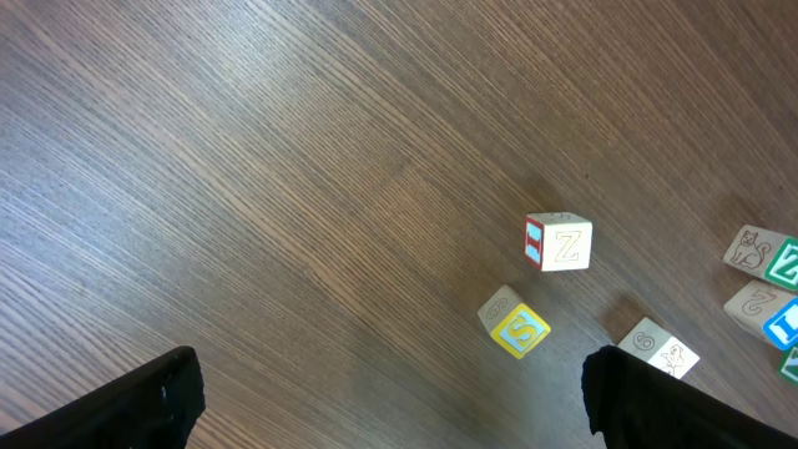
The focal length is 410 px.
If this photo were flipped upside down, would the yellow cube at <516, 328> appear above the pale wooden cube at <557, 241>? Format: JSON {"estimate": "yes"}
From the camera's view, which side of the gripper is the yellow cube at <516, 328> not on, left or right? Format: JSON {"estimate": "left"}
